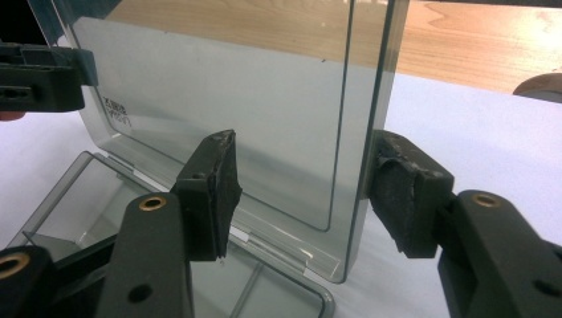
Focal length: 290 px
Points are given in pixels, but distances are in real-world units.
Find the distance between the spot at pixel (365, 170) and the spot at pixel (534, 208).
107 millimetres
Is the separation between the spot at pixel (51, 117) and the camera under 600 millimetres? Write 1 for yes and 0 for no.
1
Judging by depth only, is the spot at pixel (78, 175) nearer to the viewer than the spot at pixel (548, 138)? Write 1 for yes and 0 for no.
0
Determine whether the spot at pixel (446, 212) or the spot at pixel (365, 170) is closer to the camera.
the spot at pixel (446, 212)
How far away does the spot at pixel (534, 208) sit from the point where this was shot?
138 millimetres
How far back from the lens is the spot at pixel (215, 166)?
80 millimetres
